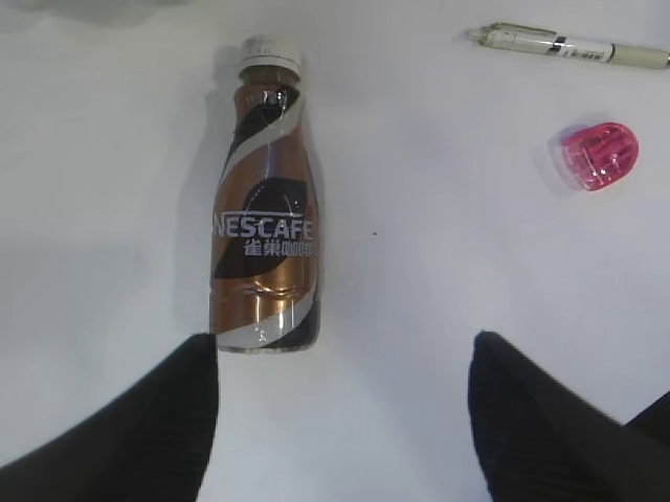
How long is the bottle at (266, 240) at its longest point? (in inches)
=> 6.4 inches
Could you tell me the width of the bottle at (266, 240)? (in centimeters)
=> 5.1 centimeters
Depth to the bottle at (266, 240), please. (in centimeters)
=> 25.2 centimeters
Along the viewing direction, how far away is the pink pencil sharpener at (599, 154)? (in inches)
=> 12.6 inches
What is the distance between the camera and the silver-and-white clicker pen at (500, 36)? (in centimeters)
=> 32.1 centimeters
